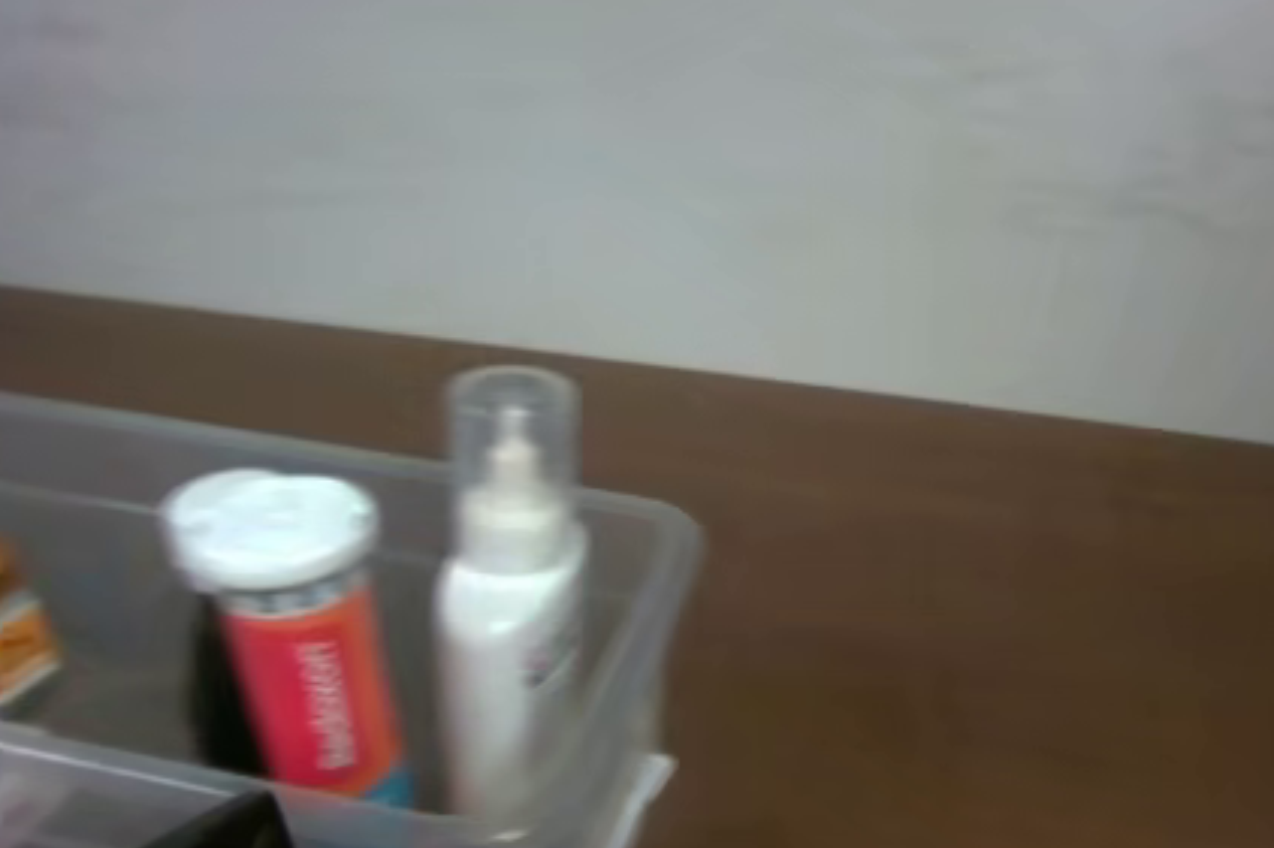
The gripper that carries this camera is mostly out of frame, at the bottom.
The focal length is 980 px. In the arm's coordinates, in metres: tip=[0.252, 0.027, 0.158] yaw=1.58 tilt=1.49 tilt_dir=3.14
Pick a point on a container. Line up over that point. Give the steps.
Container: at (617, 746)
Spot straight below the gripper: below the image
Gap right in the image ≈ -0.028 m
Gap up in the image ≈ 0.105 m
Image right, in the arm's axes = (cos(yaw), sin(yaw)) = (cos(1.58), sin(1.58)) = (-0.009, 1.000)
Image up, in the arm's axes = (-sin(yaw), cos(yaw)) = (-1.000, -0.009)
Move = gap right × image right + gap up × image up = -0.028 × (-0.009, 1.000) + 0.105 × (-1.000, -0.009) = (-0.105, -0.029) m
New position = tip + move = (0.252, 0.027) + (-0.105, -0.029) = (0.147, -0.002) m
Length of the move = √((-0.105)² + (-0.029)²) = 0.109 m
Lined up before moving (within 0.02 m)? 0.109 ≥ 0.02, so no
